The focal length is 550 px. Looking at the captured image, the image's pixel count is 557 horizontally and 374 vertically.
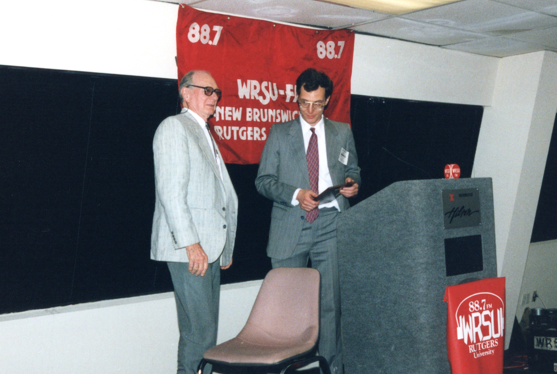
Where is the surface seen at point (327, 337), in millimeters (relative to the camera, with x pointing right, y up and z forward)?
(270, -823, 3030)

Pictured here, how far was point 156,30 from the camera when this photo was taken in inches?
121

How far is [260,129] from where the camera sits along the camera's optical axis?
3480mm

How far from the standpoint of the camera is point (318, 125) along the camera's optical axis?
3164 millimetres

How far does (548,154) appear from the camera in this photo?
5428mm

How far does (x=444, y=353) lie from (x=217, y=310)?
1.05 metres

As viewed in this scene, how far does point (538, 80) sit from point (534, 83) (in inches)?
1.7

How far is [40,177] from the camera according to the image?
2788 millimetres

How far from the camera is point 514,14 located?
11.3ft

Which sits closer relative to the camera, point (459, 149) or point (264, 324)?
point (264, 324)

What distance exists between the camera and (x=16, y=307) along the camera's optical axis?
9.07ft

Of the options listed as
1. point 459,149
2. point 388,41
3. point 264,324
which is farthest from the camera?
point 459,149

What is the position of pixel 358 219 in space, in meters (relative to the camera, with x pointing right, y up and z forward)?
(0.36, -0.15, 2.49)

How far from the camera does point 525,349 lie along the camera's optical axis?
458 cm

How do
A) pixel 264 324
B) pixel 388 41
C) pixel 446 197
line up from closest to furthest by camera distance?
pixel 446 197 < pixel 264 324 < pixel 388 41

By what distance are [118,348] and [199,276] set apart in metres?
0.88

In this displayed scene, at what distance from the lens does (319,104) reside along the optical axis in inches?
119

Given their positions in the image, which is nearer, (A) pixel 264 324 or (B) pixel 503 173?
(A) pixel 264 324

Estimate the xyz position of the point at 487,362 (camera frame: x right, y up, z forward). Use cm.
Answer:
(86, -72, 224)

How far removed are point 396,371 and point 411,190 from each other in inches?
29.9

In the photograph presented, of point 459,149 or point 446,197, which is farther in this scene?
point 459,149

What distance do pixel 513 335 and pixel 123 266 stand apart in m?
3.49

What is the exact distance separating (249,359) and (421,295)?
0.75 meters
